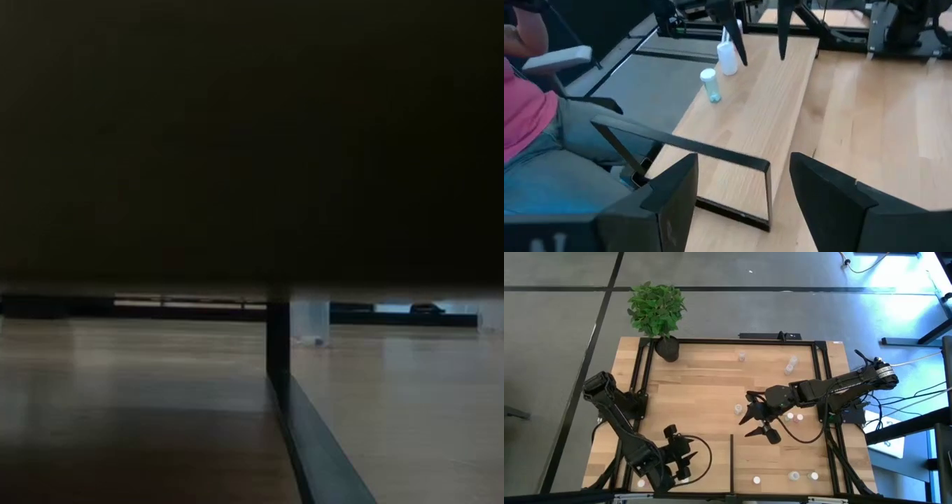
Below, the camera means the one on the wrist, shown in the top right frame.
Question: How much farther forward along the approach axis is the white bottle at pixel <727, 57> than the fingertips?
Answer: 0.366 meters

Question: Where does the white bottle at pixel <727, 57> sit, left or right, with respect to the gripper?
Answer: left

